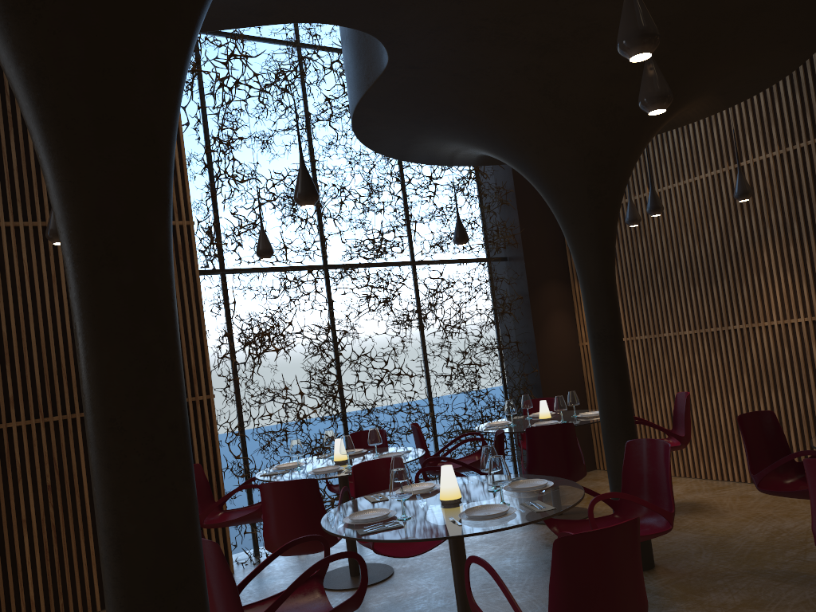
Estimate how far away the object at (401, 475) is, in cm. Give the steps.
Edges: (397, 456), (403, 501)
Real size ≈ 30.8 cm
Size in the image = √((403 − 397)² + (501 − 456)²) = 45 px
Focal length ≈ 710 px
Depth = focal length × real size ÷ size in the image = 710 × 30.8 ÷ 45 = 486.0 cm
